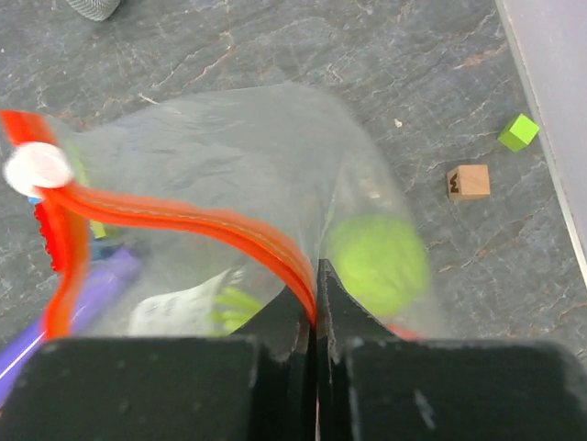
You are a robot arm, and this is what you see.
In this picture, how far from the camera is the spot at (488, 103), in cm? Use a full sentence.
From the lens, the spot at (488, 103) is about 41.5 cm away.
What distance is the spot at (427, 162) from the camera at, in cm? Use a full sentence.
The spot at (427, 162) appears at a camera distance of 40.3 cm.
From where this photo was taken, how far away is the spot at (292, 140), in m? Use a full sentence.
Measured from the camera, the spot at (292, 140) is 0.359 m away.
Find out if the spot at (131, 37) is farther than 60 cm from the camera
no
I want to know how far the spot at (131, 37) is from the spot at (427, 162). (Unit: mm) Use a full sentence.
The spot at (131, 37) and the spot at (427, 162) sit about 329 mm from each other.
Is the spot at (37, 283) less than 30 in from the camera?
yes
